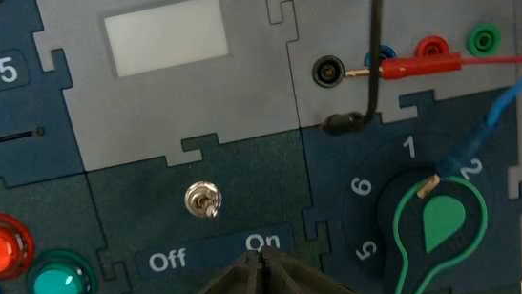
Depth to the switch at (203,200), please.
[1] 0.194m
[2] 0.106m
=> [1]
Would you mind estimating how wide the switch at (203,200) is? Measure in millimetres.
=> 17mm
